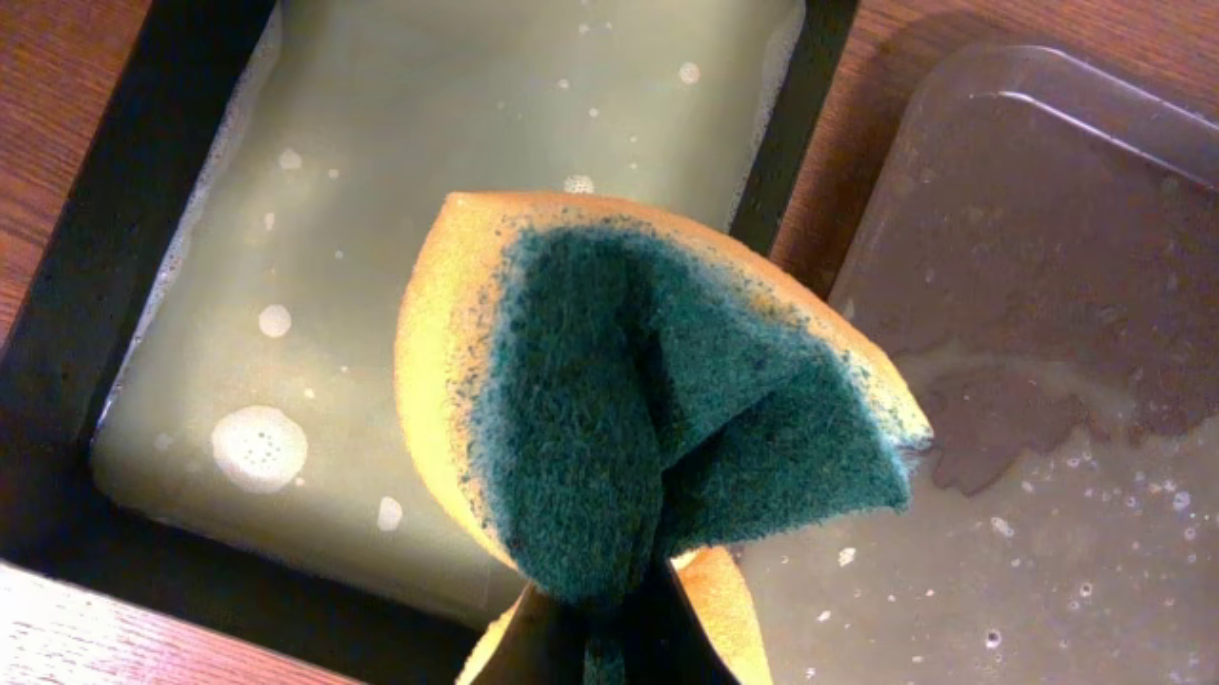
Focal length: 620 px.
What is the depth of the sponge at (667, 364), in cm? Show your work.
Physical size ≈ 5.0 cm
Opposite edges: (577, 606), (717, 233)
Size in the image = √((717 − 577)² + (606 − 233)²) = 398 px
Depth = focal length × physical size ÷ size in the image = 620 × 5.0 ÷ 398 = 7.8 cm
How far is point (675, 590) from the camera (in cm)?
7.3
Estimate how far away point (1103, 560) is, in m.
0.226
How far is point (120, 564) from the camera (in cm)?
17.6
